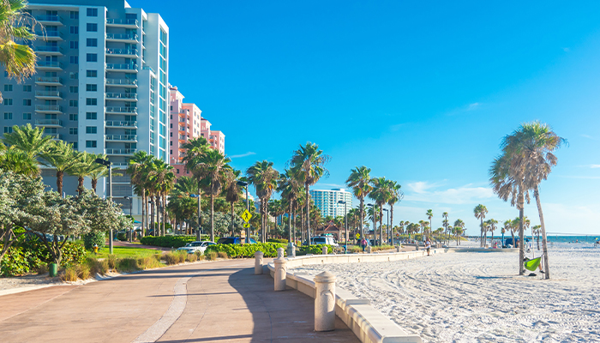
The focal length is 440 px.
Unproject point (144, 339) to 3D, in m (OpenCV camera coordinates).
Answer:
(-2.75, 2.96, 7.71)

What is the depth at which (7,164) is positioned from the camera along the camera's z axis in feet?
74.2

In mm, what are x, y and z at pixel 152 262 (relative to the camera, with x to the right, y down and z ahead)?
(-8007, 4943, 23672)

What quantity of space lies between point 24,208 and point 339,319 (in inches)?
538

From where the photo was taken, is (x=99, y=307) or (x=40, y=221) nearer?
(x=99, y=307)

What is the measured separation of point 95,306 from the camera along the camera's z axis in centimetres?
1155

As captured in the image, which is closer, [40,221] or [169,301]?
[169,301]

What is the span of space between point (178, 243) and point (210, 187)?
7.04 meters

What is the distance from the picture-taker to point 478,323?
9852 mm

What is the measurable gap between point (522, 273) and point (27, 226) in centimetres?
2508

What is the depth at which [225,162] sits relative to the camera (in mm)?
50844

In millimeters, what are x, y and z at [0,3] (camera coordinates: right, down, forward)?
(-9161, -5124, 13367)

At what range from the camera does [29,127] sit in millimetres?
42375

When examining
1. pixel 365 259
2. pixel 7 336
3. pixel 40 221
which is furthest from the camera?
pixel 365 259

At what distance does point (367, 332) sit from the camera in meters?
5.61

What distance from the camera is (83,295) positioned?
13.7 metres

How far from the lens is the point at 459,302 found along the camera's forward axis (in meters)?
13.4

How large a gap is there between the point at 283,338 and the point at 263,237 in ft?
175

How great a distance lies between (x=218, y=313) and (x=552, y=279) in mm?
19914

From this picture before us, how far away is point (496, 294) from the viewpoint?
15.6m

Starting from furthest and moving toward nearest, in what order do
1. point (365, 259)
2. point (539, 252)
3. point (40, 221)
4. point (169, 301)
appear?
point (539, 252) > point (365, 259) > point (40, 221) > point (169, 301)

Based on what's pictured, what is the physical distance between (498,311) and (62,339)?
10295mm

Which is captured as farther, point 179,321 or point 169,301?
point 169,301
